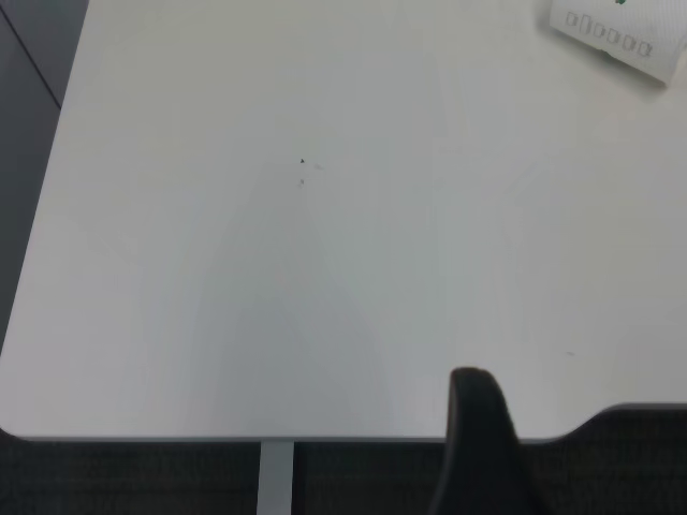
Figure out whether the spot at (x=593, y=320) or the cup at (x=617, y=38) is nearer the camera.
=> spot at (x=593, y=320)
